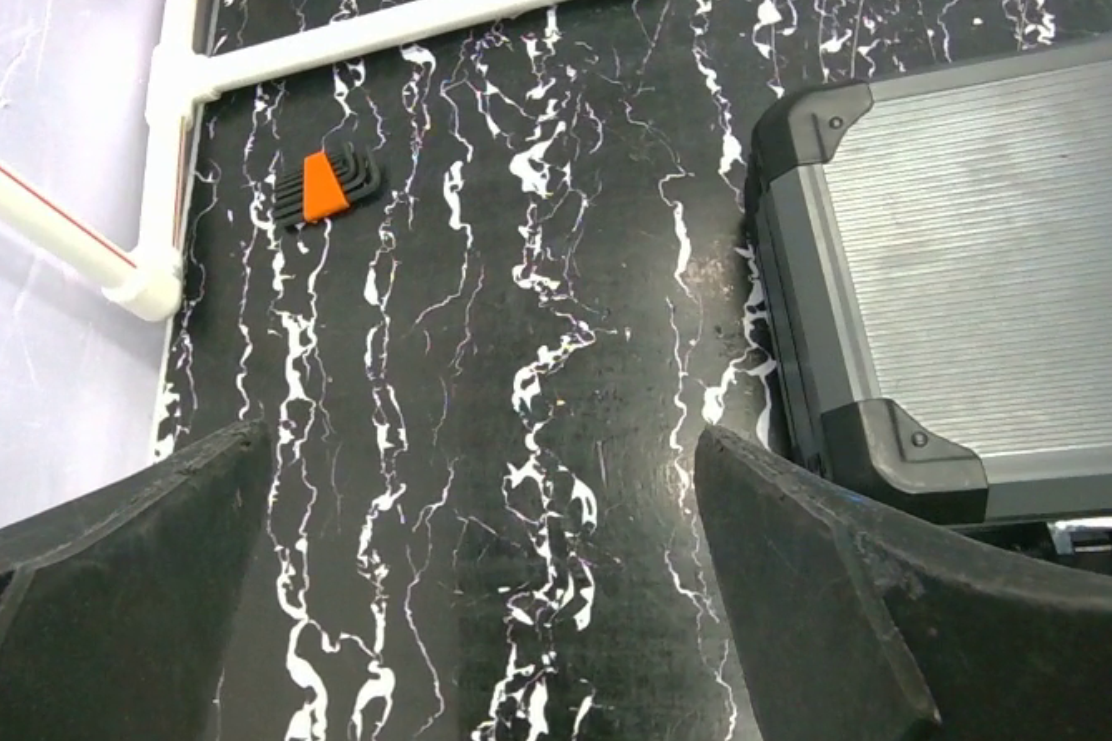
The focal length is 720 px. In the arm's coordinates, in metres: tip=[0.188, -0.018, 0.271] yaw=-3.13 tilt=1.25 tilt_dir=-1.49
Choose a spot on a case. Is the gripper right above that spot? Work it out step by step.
Case: pixel (976, 198)
Spot straight below the gripper: (593, 554)
Error right in the image ≈ 0.178 m
Error up in the image ≈ 0.132 m
Image right, in the arm's axes = (cos(yaw), sin(yaw)) = (cos(-3.13), sin(-3.13)) = (-1.000, -0.012)
Image up, in the arm's axes = (-sin(yaw), cos(yaw)) = (0.012, -1.000)
Move = error right × image right + error up × image up = 0.178 × (-1.000, -0.012) + 0.132 × (0.012, -1.000) = (-0.176, -0.134) m
Goal = tip + move = (0.188, -0.018) + (-0.176, -0.134) = (0.012, -0.152) m
Distance to move = √((-0.176)² + (-0.134)²) = 0.221 m
Lined up (within 0.02 m)? 0.221 ≥ 0.02, so no
